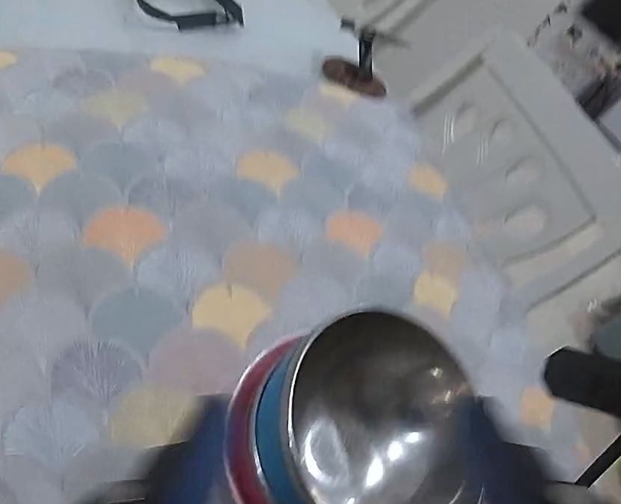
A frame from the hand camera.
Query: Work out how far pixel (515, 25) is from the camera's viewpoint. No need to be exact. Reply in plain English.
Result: Roughly 1.42 m from the viewpoint.
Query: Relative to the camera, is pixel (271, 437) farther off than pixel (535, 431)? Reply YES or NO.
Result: NO
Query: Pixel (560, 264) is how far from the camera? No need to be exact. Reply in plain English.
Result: That's 0.49 m.
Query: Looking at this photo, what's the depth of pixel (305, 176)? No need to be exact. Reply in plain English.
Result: I'd say 0.41 m.
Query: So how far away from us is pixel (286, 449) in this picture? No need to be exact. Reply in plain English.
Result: It's roughly 0.16 m from the lens.
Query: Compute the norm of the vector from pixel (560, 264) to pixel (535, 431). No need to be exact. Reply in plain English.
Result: I'd say 0.23 m.
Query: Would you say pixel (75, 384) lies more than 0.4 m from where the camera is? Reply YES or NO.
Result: NO
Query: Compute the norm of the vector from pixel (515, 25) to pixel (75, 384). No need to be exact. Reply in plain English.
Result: Straight line: 1.74 m.
